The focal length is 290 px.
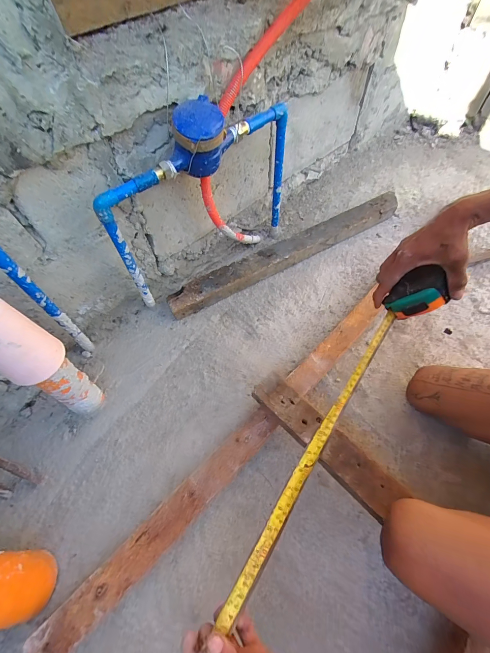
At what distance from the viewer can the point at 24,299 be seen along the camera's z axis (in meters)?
0.519

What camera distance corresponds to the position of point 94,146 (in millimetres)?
448

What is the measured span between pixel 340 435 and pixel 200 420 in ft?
0.888

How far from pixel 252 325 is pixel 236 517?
0.396 metres

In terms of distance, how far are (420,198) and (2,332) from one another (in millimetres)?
1129

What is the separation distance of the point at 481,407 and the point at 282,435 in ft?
1.110

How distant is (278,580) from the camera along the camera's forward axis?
0.461m

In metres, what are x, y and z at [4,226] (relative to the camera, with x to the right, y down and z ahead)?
(-0.358, -0.148, 0.432)

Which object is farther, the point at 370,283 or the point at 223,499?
the point at 370,283

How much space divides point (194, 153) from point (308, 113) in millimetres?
454

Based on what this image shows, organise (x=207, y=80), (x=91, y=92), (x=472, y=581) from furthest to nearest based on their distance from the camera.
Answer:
1. (x=207, y=80)
2. (x=91, y=92)
3. (x=472, y=581)

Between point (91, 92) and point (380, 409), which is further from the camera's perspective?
point (380, 409)

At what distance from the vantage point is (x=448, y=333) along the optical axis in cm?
68.8

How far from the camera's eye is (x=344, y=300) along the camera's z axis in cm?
74.5

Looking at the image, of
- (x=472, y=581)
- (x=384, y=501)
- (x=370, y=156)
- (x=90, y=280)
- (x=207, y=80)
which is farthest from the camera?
(x=370, y=156)

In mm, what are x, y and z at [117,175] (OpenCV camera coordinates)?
(-219, -259, 499)

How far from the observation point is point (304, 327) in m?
0.703

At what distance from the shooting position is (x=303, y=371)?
0.595 m

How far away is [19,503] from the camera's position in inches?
20.64

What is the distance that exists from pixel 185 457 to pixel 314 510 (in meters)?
0.253

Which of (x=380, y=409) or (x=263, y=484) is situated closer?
(x=263, y=484)

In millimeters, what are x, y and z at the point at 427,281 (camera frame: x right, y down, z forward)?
(254, -63, 404)

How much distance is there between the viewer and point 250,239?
0.787 metres
